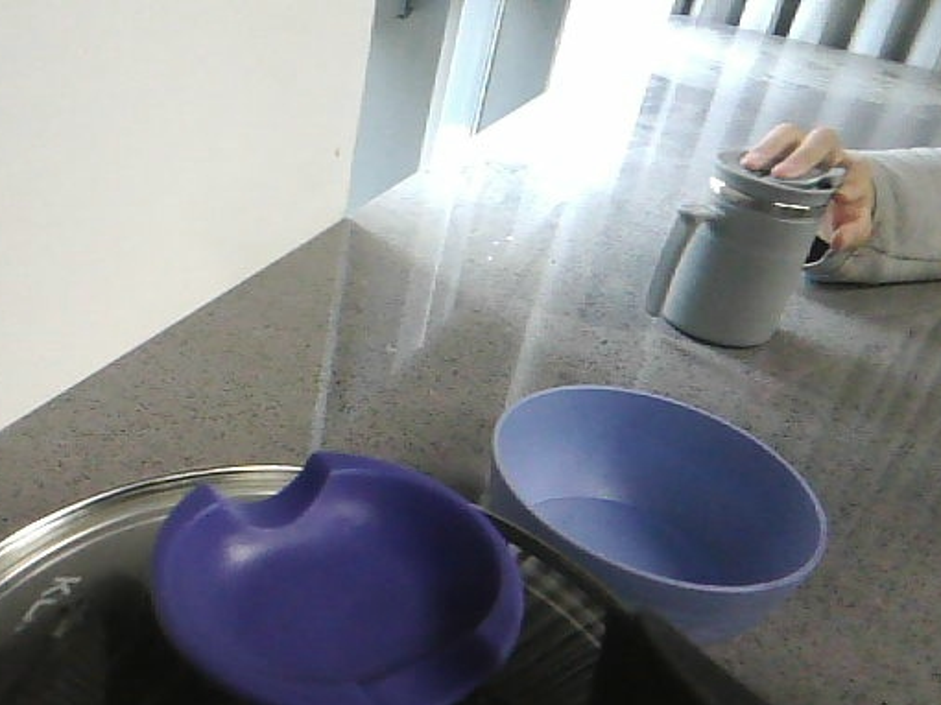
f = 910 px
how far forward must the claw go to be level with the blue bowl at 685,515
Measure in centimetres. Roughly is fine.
That'd be 32 centimetres.
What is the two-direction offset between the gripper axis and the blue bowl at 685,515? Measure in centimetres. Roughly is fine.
Move 18 centimetres right and 15 centimetres down.
